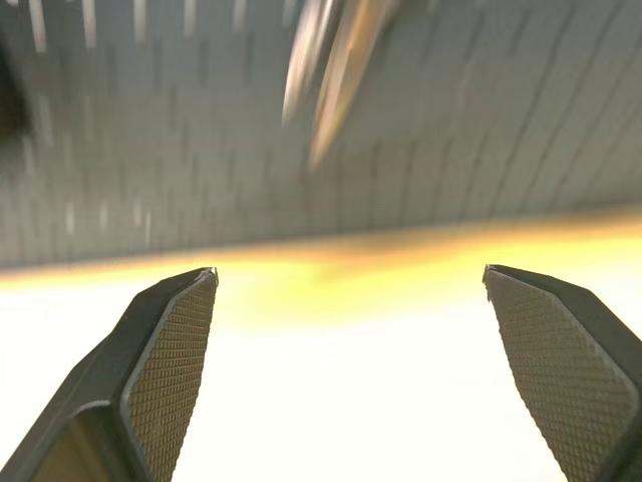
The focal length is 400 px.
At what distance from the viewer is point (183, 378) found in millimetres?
78

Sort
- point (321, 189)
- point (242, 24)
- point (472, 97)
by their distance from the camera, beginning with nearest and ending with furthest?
1. point (242, 24)
2. point (472, 97)
3. point (321, 189)

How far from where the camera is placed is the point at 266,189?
0.950 ft

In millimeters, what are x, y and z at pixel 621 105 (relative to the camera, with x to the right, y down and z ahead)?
(196, -90, 253)

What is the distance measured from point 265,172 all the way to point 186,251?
9.3 cm

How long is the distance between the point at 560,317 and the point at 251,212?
254mm

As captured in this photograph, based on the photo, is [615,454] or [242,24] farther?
[242,24]

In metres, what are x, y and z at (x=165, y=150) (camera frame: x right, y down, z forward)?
(-0.102, -0.061, 0.258)

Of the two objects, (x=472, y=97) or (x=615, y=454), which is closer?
(x=615, y=454)

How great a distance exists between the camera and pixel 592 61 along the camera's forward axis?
0.227m

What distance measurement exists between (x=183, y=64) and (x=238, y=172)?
8.1 centimetres

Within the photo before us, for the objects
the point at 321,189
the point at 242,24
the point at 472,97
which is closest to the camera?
the point at 242,24

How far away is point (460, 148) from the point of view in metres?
0.270

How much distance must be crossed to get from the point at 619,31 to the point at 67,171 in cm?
34.8

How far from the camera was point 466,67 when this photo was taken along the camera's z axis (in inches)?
8.80

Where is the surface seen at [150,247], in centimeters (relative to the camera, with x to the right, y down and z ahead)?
(-13.5, 0.3, 31.3)

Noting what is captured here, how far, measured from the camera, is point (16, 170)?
264 mm

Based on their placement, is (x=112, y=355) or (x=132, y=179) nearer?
(x=112, y=355)

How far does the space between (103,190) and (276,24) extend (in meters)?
0.173

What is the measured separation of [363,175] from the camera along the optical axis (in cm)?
28.4

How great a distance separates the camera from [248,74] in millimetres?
219

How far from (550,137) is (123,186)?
11.83 inches

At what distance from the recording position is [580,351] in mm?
68
